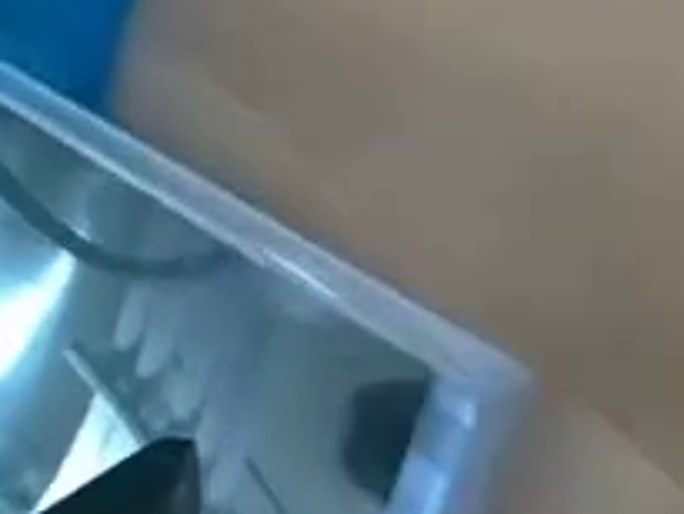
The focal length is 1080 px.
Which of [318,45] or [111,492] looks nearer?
[111,492]

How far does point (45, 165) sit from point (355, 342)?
0.053 m

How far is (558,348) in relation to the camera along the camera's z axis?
0.366 feet

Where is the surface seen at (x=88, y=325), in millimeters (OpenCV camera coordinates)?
(-34, 9, 147)

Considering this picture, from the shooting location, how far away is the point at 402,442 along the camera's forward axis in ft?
0.395

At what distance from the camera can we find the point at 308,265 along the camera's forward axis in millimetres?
129

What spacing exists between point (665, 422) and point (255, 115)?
2.46 inches

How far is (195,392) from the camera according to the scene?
13.9cm

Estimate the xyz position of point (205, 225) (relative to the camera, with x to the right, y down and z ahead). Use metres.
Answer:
(-0.017, -0.004, 0.136)

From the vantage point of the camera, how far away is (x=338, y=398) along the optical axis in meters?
0.126

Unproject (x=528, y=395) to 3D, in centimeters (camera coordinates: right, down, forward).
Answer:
(2.0, 1.5, 11.5)

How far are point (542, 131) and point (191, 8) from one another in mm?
54

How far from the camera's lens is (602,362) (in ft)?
0.356

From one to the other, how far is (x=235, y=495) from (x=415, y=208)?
0.144ft

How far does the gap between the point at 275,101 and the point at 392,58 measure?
1.8 cm

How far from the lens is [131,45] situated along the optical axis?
0.491 feet

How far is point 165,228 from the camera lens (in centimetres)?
13.9

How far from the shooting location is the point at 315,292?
0.128 metres
